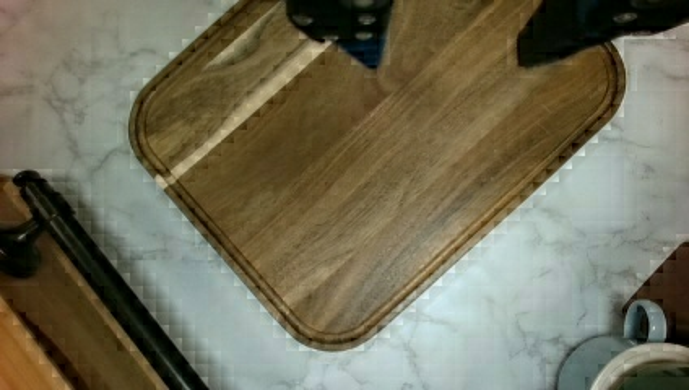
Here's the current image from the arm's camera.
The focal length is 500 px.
I'd like the distance from the camera to pixel (428, 247). -> That's 441 mm.
Quick one: depth of the cutting board seen at (382, 187)? -> About 449 mm from the camera.
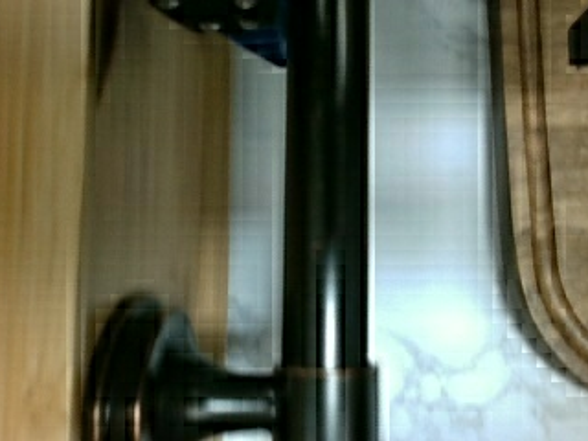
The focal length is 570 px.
I'd like the distance from the camera to the black bar handle seen at (327, 221). -> That's 134 mm.
Quick one: depth of pixel (366, 83)? -> About 141 mm from the camera.
